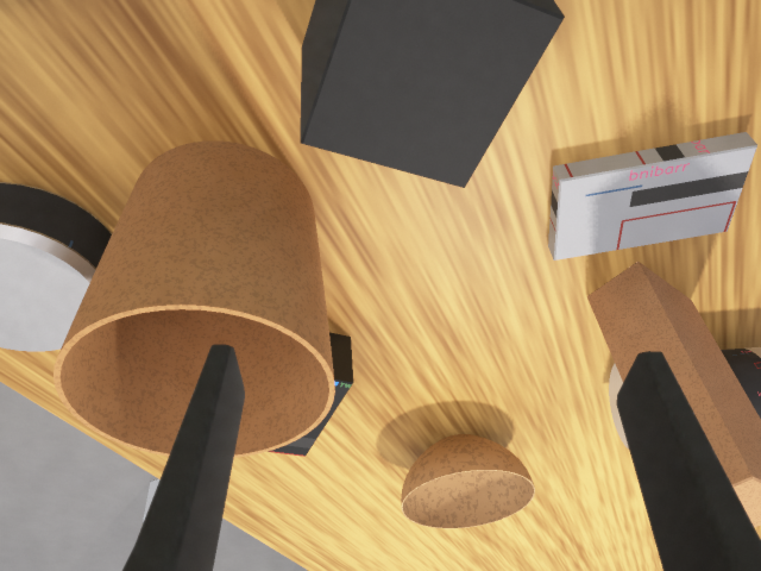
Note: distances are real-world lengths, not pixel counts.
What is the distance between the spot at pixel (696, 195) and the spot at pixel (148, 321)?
26.7 centimetres
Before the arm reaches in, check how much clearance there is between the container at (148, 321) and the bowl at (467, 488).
18.7 centimetres
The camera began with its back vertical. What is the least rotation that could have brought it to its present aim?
43 deg
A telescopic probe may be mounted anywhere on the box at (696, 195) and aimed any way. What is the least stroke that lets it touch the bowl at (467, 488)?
17.1 centimetres
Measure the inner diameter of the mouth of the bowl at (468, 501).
9.8 centimetres
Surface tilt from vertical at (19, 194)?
0 deg
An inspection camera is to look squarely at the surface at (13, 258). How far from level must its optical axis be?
90 deg
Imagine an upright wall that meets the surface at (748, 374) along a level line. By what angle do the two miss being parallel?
5 deg
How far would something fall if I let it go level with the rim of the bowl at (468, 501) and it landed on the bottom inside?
4.0 centimetres
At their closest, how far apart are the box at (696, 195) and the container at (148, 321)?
11.5 centimetres
